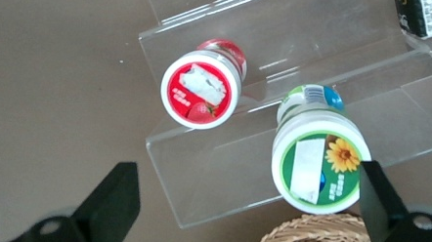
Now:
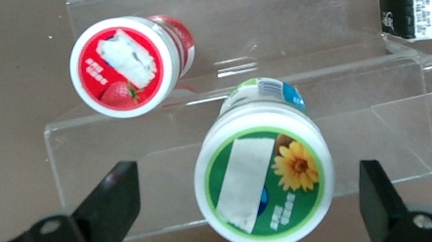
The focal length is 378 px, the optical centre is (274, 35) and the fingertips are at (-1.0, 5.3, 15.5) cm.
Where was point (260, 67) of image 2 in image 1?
[302, 70]
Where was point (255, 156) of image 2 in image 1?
[312, 152]
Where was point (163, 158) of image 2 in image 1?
[237, 154]
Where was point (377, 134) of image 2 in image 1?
[404, 117]
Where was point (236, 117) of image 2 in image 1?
[295, 126]
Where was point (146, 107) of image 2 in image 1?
[221, 119]
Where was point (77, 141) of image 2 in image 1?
[171, 148]
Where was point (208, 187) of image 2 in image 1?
[282, 177]
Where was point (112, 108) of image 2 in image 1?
[197, 123]
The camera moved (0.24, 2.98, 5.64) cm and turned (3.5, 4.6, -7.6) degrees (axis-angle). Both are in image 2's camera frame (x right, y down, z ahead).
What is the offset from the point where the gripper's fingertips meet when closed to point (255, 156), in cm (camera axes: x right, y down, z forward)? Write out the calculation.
In image 1: (312, 152)
Lens distortion: small
Corrected for the turn = (312, 152) rotated by (-3.5, -4.6, 7.6) degrees = (264, 179)
Parallax in y = 179 - 156 = 23 px
Pixels from centre = 179 - 35 = 144 px
Depth = (focal length * move down - pixels from centre * move ahead) / parallax = (378 * 2.98 - 144 * 5.64) / 23 = (1126.44 - 812.16) / 23 = 314.28 / 23 = 13.7 cm
Right of the camera = (x - centre x) * depth / focal length = (255 - 274) * 13.7 / 378 = -0.7 cm
Down from the camera = (y - centre y) * depth / focal length = (156 - 35) * 13.7 / 378 = 4.4 cm
Offset = (right, down, depth) - fingertips = (-0.7, 4.4, 13.7) - (-1.0, 5.3, 15.5) = (0.3, -0.9, -1.8) cm
Is that point where the fingertips would close? maybe
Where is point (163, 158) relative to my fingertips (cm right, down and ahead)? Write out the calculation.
In image 1: (237, 154)
Lens distortion: small
Corrected for the turn = (237, 154) rotated by (-3.5, -4.6, 7.6) degrees = (187, 173)
Parallax in x = 187 - 163 = 24 px
Pixels from centre = 187 - 274 = -87 px
Depth = (focal length * move right - pixels from centre * move ahead) / parallax = (378 * 0.24 - (-87) * 5.64) / 24 = (90.72 - (-490.68)) / 24 = 581.4 / 24 = 24.2 cm
Right of the camera = (x - centre x) * depth / focal length = (163 - 274) * 24.2 / 378 = -7.1 cm
Down from the camera = (y - centre y) * depth / focal length = (158 - 35) * 24.2 / 378 = 7.9 cm
Offset = (right, down, depth) - fingertips = (-7.1, 7.9, 24.2) - (-1.0, 5.3, 15.5) = (-6.1, 2.6, 8.7) cm
Is that point where the fingertips would close? no
